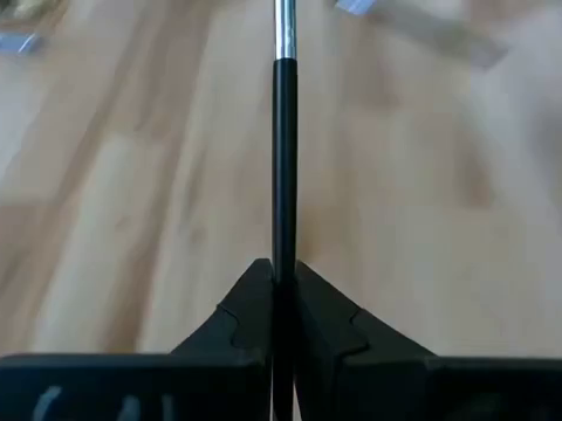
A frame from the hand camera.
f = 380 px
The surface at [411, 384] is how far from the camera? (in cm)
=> about 4.2 centimeters
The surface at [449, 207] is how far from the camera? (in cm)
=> about 21.7 centimeters
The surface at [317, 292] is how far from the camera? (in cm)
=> about 8.3 centimeters
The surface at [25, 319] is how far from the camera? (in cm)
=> about 15.1 centimeters
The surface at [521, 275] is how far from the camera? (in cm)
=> about 20.1 centimeters
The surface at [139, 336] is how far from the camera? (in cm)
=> about 15.6 centimeters
